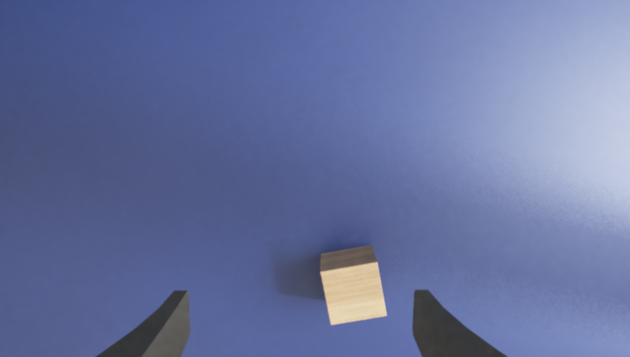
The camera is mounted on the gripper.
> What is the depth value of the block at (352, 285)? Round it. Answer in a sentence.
By my estimate, the block at (352, 285) is 0.26m from the camera.
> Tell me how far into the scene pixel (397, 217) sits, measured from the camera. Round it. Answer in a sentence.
Relative to the camera, pixel (397, 217) sits at a depth of 0.29m.
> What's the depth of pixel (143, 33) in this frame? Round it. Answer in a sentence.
Along the camera's viewing axis, pixel (143, 33) is 0.28m out.
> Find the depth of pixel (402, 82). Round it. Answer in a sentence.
The camera sees pixel (402, 82) at a depth of 0.28m.
